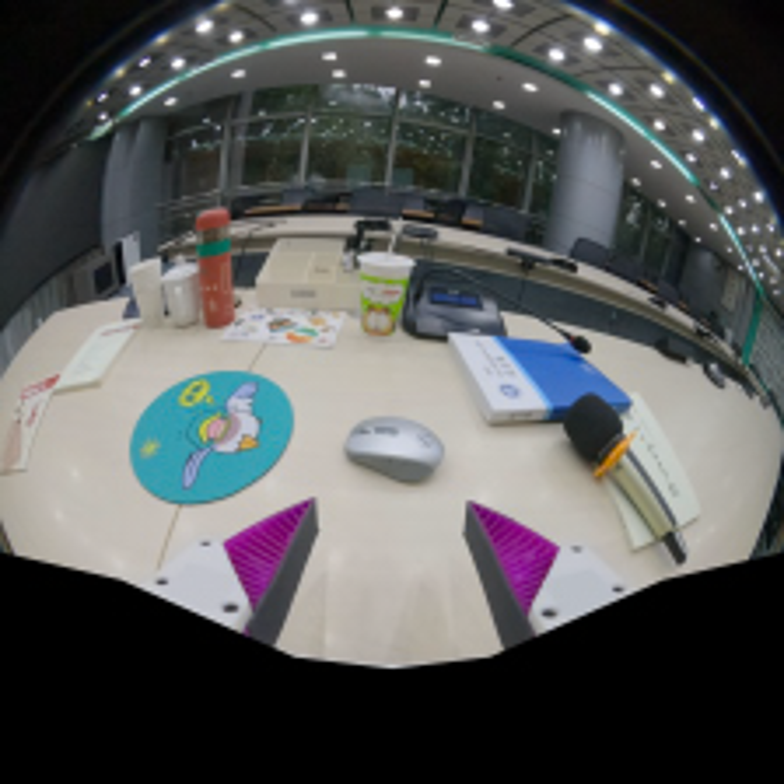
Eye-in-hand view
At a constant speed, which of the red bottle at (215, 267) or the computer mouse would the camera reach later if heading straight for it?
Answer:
the red bottle
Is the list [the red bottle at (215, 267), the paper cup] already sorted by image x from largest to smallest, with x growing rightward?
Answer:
no
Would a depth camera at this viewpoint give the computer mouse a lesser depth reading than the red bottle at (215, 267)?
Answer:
yes
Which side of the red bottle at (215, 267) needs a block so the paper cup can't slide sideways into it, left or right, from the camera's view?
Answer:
right
